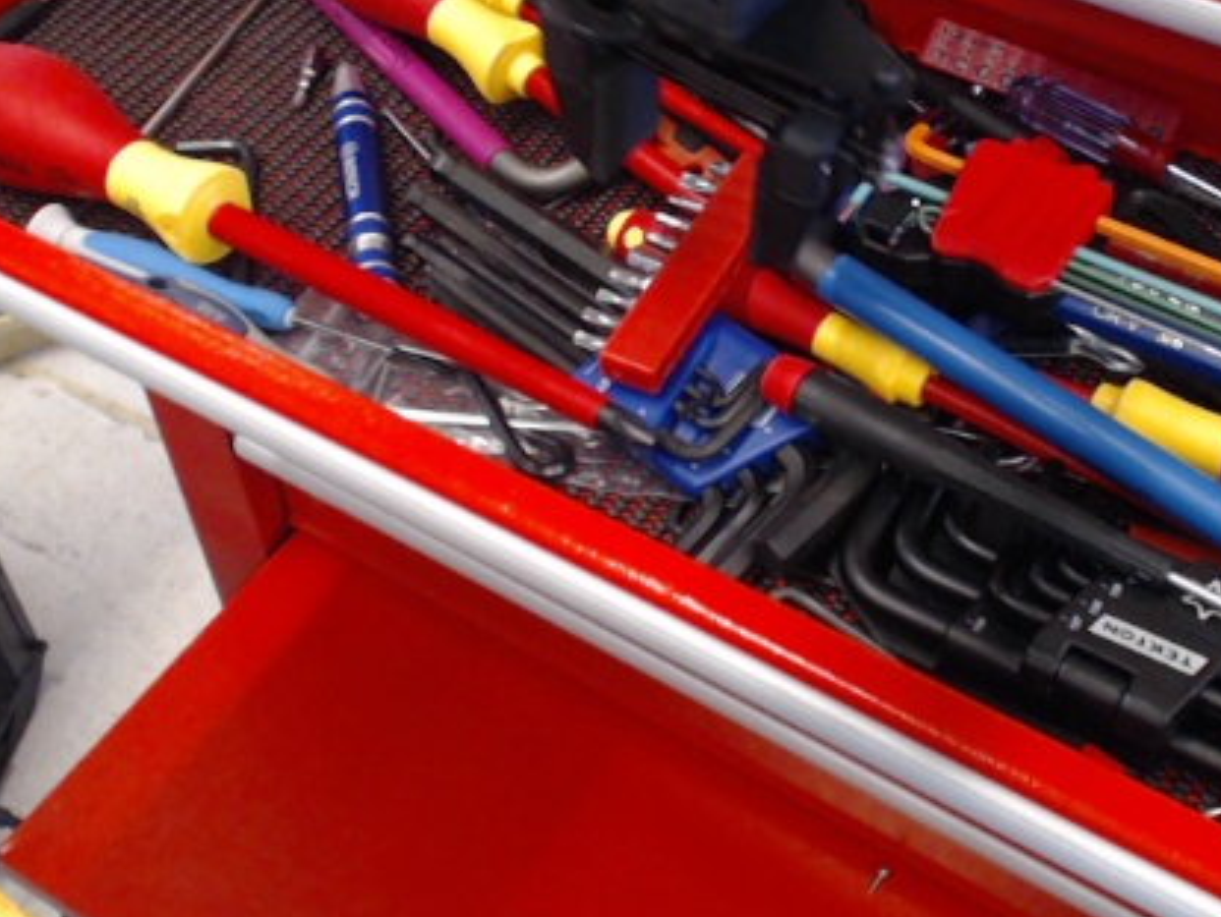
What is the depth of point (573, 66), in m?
0.414
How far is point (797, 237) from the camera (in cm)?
41.3
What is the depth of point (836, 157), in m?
0.397
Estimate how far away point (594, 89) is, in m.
0.427
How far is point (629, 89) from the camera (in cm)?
44.4
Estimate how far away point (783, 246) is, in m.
0.417
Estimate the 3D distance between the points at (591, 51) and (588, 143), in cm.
2.9
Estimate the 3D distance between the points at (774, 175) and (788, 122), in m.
0.015
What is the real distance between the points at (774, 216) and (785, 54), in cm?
4.4
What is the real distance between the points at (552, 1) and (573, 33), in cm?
0.9
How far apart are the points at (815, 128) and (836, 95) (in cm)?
0.9
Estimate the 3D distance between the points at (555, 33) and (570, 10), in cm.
0.7
